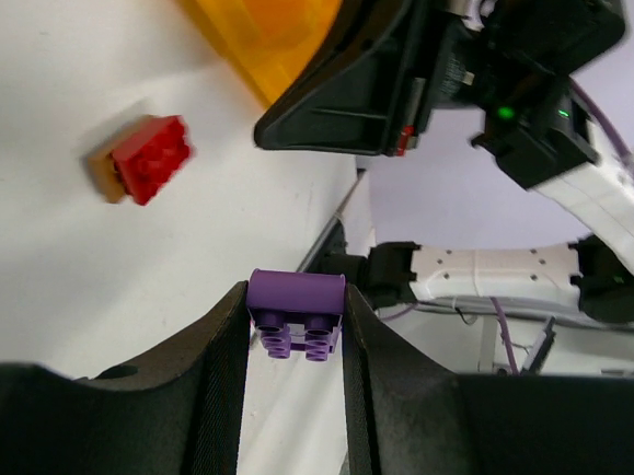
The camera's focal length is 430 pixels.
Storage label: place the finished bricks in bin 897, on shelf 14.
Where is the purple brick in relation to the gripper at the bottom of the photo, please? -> The purple brick is held between the tips of the gripper's two black fingers.
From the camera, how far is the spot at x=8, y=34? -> 21.3 cm
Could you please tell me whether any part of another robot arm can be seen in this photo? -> Yes, part of another robot arm is visible on the right.
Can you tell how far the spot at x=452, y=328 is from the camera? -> 103.8 cm
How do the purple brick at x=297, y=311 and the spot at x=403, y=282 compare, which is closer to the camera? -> the purple brick at x=297, y=311
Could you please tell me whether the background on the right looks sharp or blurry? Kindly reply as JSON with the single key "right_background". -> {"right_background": "blurry"}
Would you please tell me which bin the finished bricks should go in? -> Bin 897
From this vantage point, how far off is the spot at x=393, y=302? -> 58.4 cm
